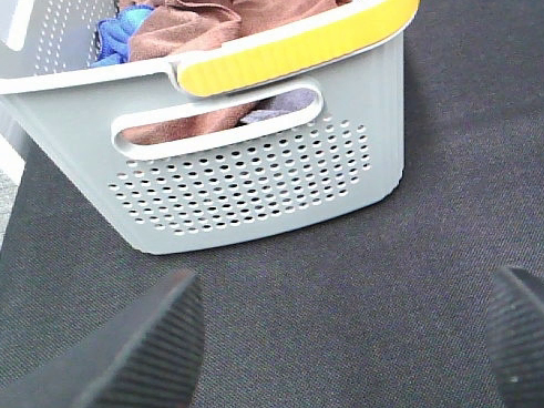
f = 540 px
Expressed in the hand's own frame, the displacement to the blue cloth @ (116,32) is 19.4 centimetres left, 0.8 centimetres up and 39.6 centimetres forward.
